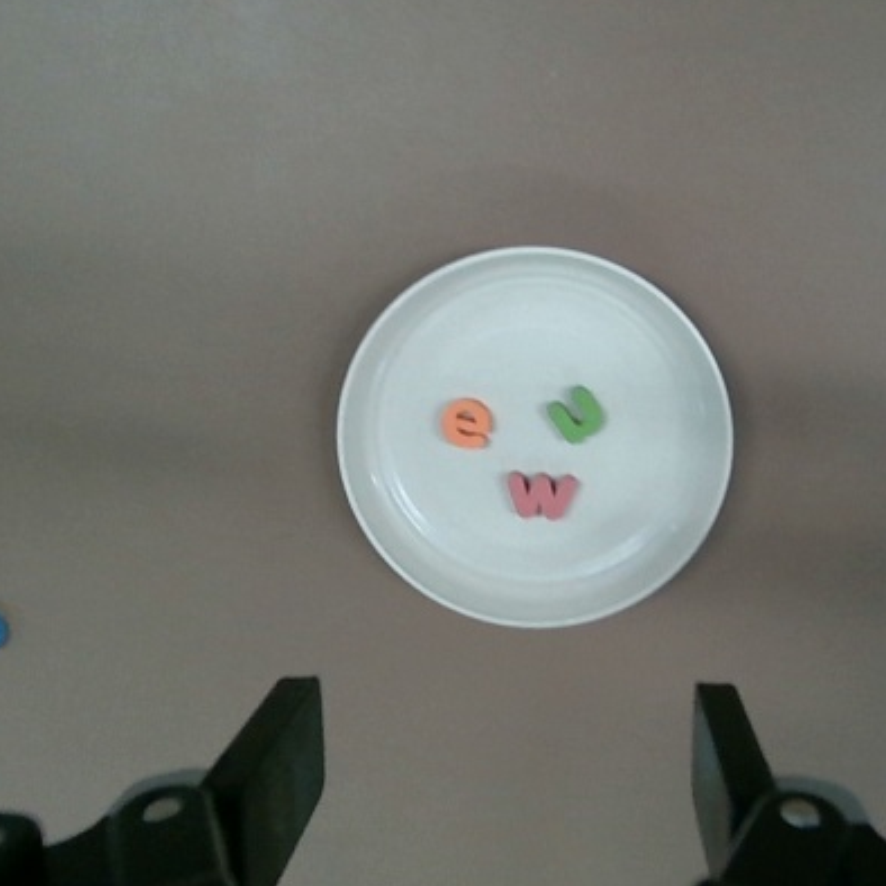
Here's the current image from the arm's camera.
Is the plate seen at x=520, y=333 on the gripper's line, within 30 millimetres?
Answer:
No
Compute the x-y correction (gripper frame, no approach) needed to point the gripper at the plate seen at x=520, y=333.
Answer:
Left: 12 millimetres / up: 62 millimetres.
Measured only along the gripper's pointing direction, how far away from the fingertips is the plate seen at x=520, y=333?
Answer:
Approximately 289 millimetres.
